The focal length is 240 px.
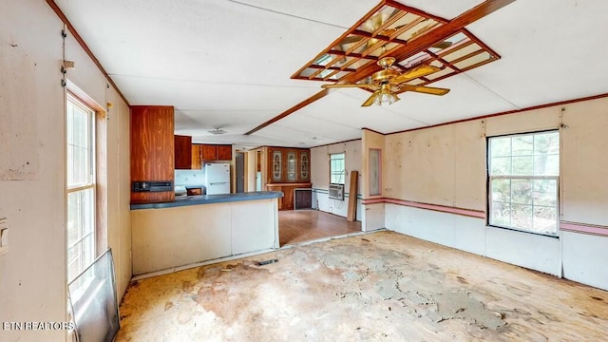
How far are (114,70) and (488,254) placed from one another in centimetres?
544

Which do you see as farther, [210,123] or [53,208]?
[210,123]

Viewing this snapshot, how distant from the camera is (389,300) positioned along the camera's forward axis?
2.64m

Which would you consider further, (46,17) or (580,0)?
(580,0)

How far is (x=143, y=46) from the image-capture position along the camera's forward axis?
1.82 m

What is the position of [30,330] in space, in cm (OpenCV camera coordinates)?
(-117, 68, 105)

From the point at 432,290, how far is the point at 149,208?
367cm

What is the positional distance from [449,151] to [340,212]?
3.61 metres

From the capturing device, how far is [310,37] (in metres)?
1.87

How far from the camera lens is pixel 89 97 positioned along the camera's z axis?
185cm

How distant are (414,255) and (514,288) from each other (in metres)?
1.31

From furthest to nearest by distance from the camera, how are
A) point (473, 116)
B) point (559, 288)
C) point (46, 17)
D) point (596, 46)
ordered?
point (473, 116) → point (559, 288) → point (596, 46) → point (46, 17)

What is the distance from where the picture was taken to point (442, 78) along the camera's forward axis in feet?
9.09

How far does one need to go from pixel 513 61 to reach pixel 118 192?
4.12 m

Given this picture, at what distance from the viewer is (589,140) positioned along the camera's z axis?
9.73ft

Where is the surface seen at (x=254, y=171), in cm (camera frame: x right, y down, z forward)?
(-189, 2, 930)

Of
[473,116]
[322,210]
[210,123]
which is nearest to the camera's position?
[473,116]

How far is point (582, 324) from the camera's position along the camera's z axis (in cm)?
225

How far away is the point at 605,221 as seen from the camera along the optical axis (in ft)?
9.40

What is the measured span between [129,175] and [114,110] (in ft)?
3.25

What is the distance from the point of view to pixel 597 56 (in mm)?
2133

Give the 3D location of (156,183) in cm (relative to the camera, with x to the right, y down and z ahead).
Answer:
(-202, 18, 335)

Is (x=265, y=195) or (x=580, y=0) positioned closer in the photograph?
(x=580, y=0)
